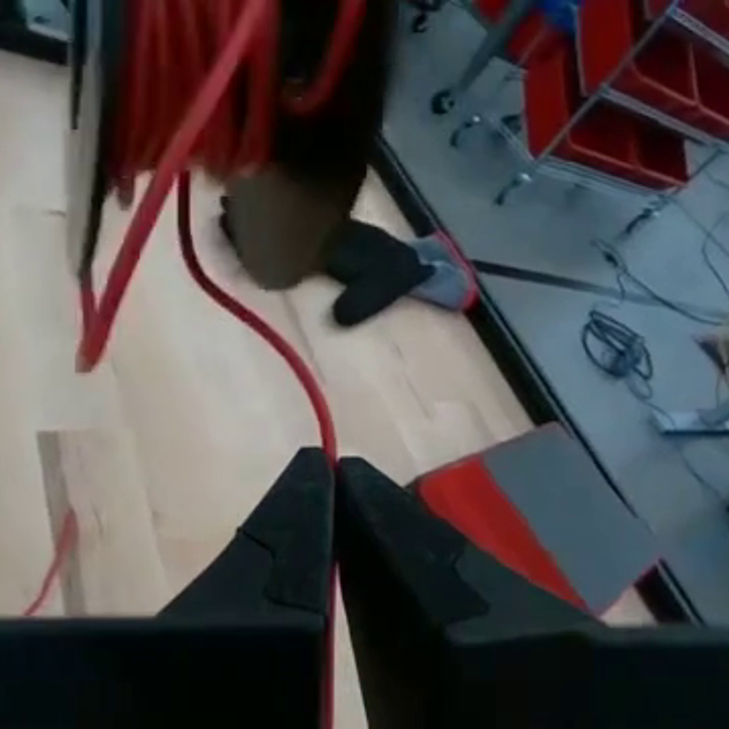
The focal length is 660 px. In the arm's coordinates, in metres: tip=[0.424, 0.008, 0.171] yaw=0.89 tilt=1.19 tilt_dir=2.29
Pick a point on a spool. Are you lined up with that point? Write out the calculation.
Spool: at (294, 195)
Going straight down, the gripper lands: below the image
Offset right in the image ≈ -0.024 m
Offset up in the image ≈ 0.017 m
Image right, in the arm's axes = (cos(yaw), sin(yaw)) = (cos(0.89), sin(0.89)) = (0.629, 0.777)
Image up, in the arm's axes = (-sin(yaw), cos(yaw)) = (-0.777, 0.629)
Move = offset right × image right + offset up × image up = -0.024 × (0.629, 0.777) + 0.017 × (-0.777, 0.629) = (-0.028, -0.008) m
Goal = tip + move = (0.424, 0.008) + (-0.028, -0.008) = (0.396, 0.000) m
Length of the move = √((-0.028)² + (-0.008)²) = 0.029 m
Lined up (within 0.02 m)? 0.029 ≥ 0.02, so no
